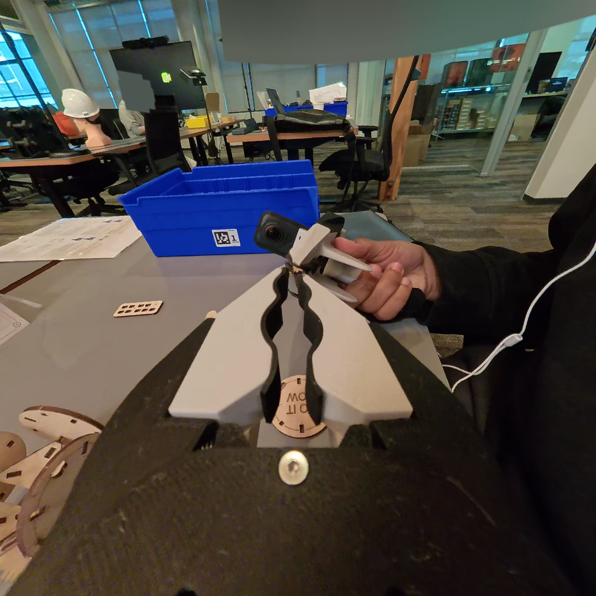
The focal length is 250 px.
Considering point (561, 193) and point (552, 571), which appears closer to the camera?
point (552, 571)

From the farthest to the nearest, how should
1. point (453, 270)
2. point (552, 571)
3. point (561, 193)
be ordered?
point (561, 193), point (453, 270), point (552, 571)

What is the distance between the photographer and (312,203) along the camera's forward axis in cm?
35.3

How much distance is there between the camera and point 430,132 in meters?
3.694

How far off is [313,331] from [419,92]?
15.818 ft

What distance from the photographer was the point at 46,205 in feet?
11.055

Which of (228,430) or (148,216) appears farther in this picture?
(148,216)

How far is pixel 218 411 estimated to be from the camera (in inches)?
2.53

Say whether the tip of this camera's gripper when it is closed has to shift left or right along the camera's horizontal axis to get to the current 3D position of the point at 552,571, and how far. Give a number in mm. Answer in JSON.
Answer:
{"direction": "right", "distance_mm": 43}

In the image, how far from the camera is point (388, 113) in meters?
2.243

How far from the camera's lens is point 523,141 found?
4276 mm

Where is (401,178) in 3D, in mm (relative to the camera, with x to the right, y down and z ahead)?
(1382, -1589, 3329)

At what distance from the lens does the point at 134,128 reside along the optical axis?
2965 millimetres

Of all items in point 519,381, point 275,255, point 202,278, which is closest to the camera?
point 519,381

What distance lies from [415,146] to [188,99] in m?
3.795

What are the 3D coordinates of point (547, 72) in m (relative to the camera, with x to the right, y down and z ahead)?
(3.706, -3.342, 3.711)

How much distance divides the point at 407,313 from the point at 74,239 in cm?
64.6

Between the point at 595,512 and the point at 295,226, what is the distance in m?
0.302

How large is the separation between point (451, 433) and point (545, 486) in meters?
0.160

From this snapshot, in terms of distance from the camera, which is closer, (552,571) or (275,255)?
(552,571)

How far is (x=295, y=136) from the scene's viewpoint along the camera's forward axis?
1365 millimetres

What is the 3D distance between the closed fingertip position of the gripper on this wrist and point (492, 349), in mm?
222

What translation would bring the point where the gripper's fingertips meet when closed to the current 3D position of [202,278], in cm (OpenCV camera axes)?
(-14.1, -1.4, 21.6)

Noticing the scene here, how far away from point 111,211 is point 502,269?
3204 mm

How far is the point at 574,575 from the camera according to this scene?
0.124 m

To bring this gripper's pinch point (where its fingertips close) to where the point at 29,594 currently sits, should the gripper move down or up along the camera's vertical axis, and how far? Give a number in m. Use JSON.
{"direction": "down", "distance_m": 0.060}

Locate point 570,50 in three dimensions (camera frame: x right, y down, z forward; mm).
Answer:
(3826, -3469, 3508)
